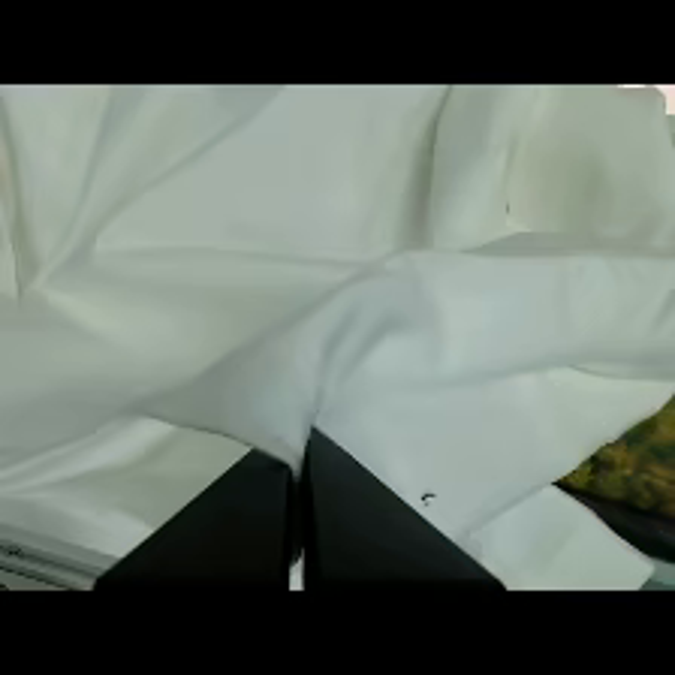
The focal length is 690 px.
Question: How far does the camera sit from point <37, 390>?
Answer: 0.399 m.

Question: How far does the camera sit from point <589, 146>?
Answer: 0.340 m.

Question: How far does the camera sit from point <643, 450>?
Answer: 0.400 m.

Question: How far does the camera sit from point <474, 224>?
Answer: 0.353 m.

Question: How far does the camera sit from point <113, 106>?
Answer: 0.349 m.

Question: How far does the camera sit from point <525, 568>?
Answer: 0.432 m.

